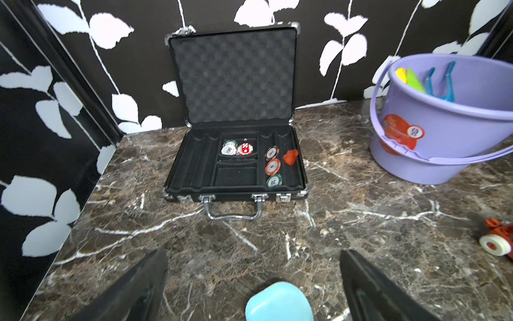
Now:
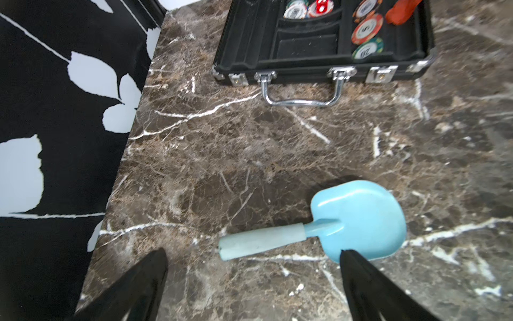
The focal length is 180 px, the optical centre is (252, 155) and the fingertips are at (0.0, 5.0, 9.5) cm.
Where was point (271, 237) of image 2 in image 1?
out of view
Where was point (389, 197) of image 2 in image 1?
[301, 294]
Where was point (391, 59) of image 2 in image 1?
[286, 189]
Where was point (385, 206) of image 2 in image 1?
[298, 303]
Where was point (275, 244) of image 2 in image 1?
out of view
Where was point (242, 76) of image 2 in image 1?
[188, 197]
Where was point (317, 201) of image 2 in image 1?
[250, 308]
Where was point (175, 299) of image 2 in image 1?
out of view
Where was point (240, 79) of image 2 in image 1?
[187, 199]
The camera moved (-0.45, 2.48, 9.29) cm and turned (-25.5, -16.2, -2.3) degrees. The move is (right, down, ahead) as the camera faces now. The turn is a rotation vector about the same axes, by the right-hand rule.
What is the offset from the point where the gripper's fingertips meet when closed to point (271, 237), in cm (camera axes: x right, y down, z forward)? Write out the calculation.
Same point in image 1: out of view, so can't triangulate
Depth: about 20.2 cm
Right of the camera: about 2.2 cm
Down from the camera: about 8.6 cm
From the fingertips = (right, down, depth) - fingertips = (2.2, 8.6, 20.2) - (0.0, 5.0, 9.5) = (2.2, 3.6, 10.7) cm
Between the fingers? no
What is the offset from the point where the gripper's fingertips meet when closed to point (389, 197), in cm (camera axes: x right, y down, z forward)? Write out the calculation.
Same point in image 1: (301, 294)
Lens distortion: small
Corrected for the turn = (301, 294) rotated by (25.5, 16.2, 2.3) degrees = (341, 204)
Parallax in x = 341 - 389 = -48 px
Pixels from centre = 341 - 252 = 89 px
Depth = (focal length * move right - pixels from centre * move ahead) / parallax = (180 * (-0.45) - 89 * 9.29) / (-48) = (-81 - 826.81) / (-48) = -907.81 / (-48) = 18.9 cm
Right of the camera: about 14.5 cm
Down from the camera: about 4.1 cm
From the fingertips = (right, down, depth) - fingertips = (14.5, 4.1, 18.9) - (0.0, 5.0, 9.5) = (14.5, -0.9, 9.4) cm
Between the fingers? no
